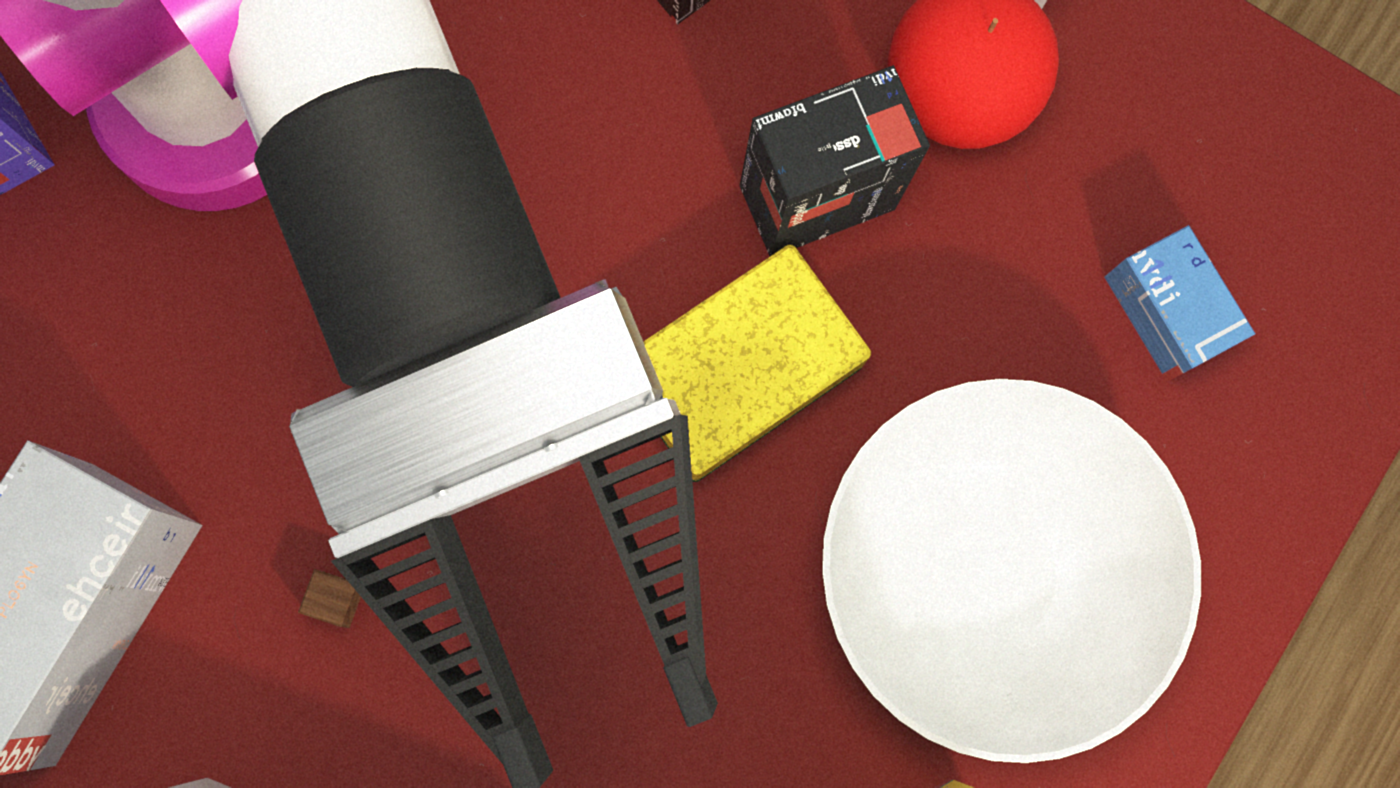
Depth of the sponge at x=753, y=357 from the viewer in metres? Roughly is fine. About 0.69 meters
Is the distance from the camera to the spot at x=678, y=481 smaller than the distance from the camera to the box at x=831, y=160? Yes
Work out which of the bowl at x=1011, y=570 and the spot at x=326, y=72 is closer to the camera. The spot at x=326, y=72
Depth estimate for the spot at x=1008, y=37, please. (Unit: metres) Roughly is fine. About 0.67 meters
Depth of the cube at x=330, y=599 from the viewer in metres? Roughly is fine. About 0.67 meters
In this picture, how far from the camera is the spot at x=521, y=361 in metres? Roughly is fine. About 0.41 meters
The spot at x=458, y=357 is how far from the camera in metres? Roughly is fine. About 0.41 meters
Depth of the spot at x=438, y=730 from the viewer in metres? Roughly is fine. About 0.68 meters
